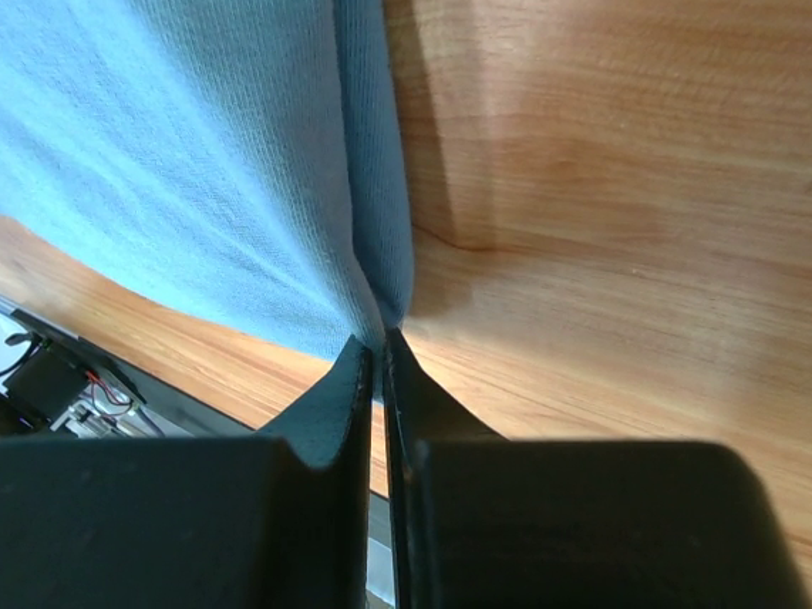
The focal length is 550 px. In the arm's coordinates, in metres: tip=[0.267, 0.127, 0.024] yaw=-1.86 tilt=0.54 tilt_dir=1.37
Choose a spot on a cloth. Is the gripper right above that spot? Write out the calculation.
Cloth: pixel (164, 96)
Spot straight below the gripper: (400, 309)
Gap right in the image ≈ -0.054 m
Gap up in the image ≈ 0.057 m
Image right, in the arm's axes = (cos(yaw), sin(yaw)) = (cos(-1.86), sin(-1.86)) = (-0.285, -0.958)
Image up, in the arm's axes = (-sin(yaw), cos(yaw)) = (0.958, -0.285)
Move = gap right * image right + gap up * image up = -0.054 * (-0.285, -0.958) + 0.057 * (0.958, -0.285) = (0.070, 0.035) m
Goal = tip + move = (0.267, 0.127) + (0.070, 0.035) = (0.337, 0.162) m
Length of the move = sqrt(0.070^2 + 0.035^2) = 0.078 m
Lined up (within 0.02 m)? 0.078 >= 0.02, so no
